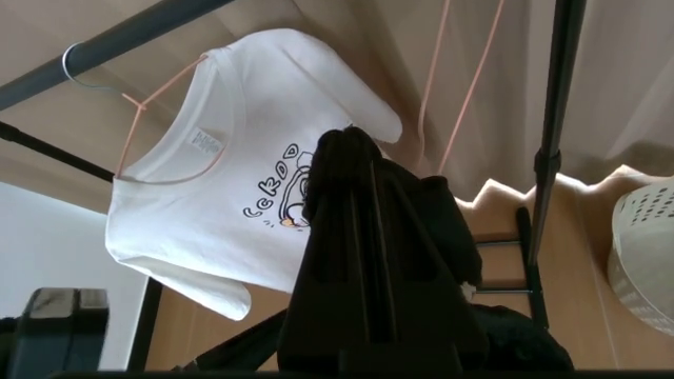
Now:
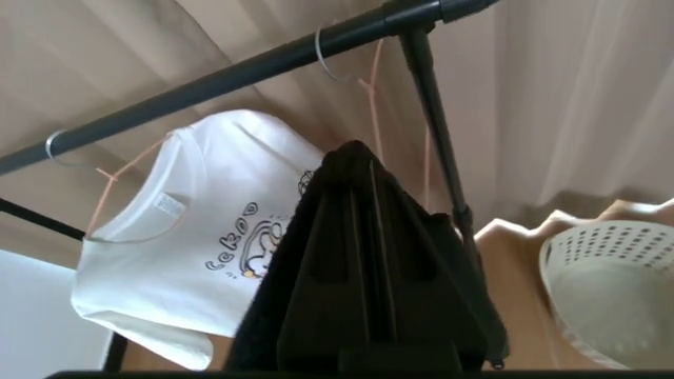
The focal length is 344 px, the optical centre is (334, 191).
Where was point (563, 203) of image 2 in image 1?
[635, 157]
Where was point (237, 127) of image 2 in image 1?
[280, 51]
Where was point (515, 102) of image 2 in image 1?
[611, 27]
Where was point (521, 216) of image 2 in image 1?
[582, 169]
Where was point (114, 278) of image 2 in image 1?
[148, 222]
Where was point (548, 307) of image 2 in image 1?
[605, 272]
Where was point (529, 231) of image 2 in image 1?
[587, 186]
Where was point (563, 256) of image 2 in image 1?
[633, 215]
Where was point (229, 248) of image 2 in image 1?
[268, 194]
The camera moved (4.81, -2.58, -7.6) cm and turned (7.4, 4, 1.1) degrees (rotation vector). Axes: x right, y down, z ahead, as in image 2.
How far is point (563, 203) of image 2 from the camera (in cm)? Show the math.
Match in image 1: (635, 157)
Lens distortion: small
Corrected for the turn = (635, 157) rotated by (-7.4, -4, -1.1) degrees = (593, 197)
Parallax in x = 593 - 563 = 30 px
Pixels from centre = 593 - 334 = 259 px
Depth = (focal length * move right - pixels from centre * move ahead) / parallax = (344 * 4.81 - 259 * (-7.6)) / 30 = (1654.64 - (-1968.4)) / 30 = 3623.04 / 30 = 120.8 cm
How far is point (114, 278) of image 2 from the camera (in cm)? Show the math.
Match in image 1: (148, 222)
Lens distortion: small
Corrected for the turn = (148, 222) rotated by (-7.4, -4, -1.1) degrees = (112, 274)
Parallax in y = 274 - 278 = -4 px, too small to triangulate
Depth by eye ≈ 54.1 cm
